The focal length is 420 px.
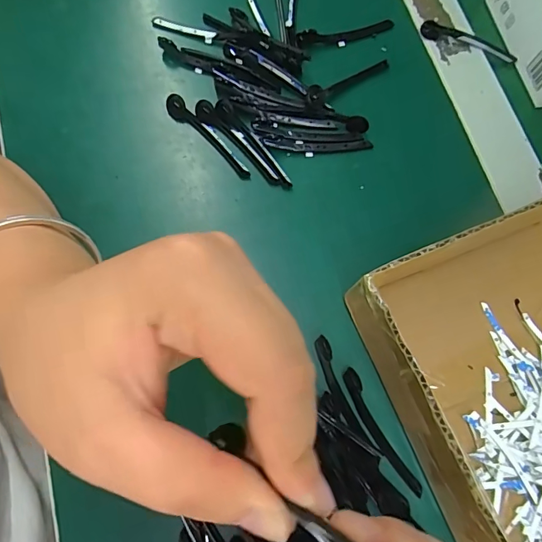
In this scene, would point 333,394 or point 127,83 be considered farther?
point 127,83

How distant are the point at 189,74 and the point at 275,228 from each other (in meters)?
0.126

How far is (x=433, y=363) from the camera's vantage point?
24.2cm

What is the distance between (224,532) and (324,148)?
0.233 m

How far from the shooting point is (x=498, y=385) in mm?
243

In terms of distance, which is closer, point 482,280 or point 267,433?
point 267,433

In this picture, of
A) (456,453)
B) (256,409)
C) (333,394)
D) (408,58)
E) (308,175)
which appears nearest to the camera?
(256,409)

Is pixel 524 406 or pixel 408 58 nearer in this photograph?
pixel 524 406

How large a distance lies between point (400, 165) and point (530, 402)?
0.529 ft

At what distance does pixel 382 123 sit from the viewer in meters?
0.287

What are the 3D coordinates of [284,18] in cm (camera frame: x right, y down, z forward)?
(1.0, -18.3, 30.8)

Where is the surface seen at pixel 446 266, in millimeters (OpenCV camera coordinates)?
(105, -3, 255)

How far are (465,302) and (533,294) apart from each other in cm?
4.1

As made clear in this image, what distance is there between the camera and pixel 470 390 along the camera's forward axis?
23.9 centimetres

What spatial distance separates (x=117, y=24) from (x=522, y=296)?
0.322 metres

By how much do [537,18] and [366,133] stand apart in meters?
0.144

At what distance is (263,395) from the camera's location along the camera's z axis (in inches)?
4.11

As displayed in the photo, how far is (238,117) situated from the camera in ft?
0.926

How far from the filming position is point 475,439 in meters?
0.233

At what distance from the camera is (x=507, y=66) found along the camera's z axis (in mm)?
318

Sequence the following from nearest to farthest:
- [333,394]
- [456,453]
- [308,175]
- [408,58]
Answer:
[456,453] < [333,394] < [308,175] < [408,58]

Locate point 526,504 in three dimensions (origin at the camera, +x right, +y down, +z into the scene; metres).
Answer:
(0.133, 0.121, 0.221)

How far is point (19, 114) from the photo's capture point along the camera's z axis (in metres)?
0.282
